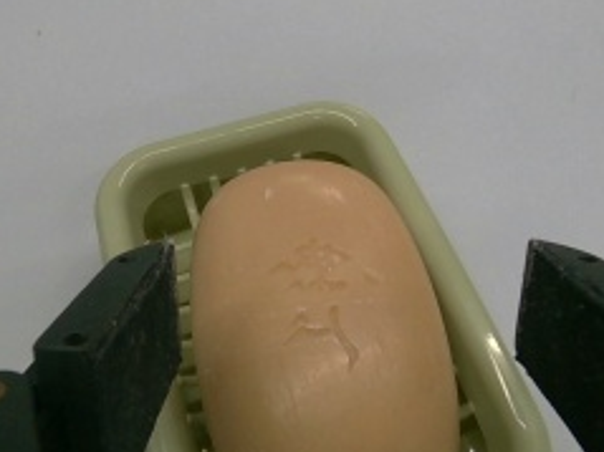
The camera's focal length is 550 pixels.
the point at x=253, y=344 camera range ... 11.1 centimetres
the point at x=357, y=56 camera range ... 21.9 centimetres
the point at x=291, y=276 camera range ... 11.7 centimetres
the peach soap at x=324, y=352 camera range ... 10.8 centimetres
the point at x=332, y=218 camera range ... 12.6 centimetres
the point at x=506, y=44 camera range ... 22.4 centimetres
